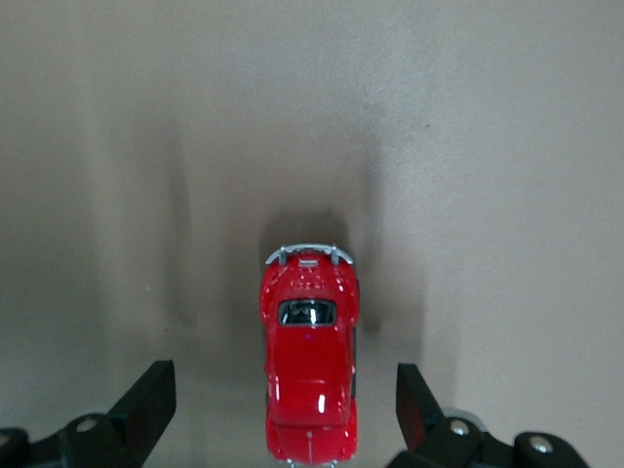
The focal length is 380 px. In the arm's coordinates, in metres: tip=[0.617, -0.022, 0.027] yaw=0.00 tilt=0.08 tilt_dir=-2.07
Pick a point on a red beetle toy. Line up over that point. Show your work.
Red beetle toy: pixel (309, 374)
Spot straight below the gripper: (289, 372)
Error right in the image ≈ 0.009 m
Error up in the image ≈ 0.007 m
Image right, in the arm's axes = (cos(yaw), sin(yaw)) = (cos(0.00), sin(0.00)) = (1.000, 0.000)
Image up, in the arm's axes = (-sin(yaw), cos(yaw)) = (0.000, 1.000)
Move = error right × image right + error up × image up = 0.009 × (1.000, 0.000) + 0.007 × (0.000, 1.000) = (0.009, 0.007) m
Target = tip + move = (0.617, -0.022) + (0.009, 0.007) = (0.626, -0.015) m
Distance to move = √(0.009² + 0.007²) = 0.011 m
Already lined up (within 0.02 m)? 0.011 < 0.02, so yes
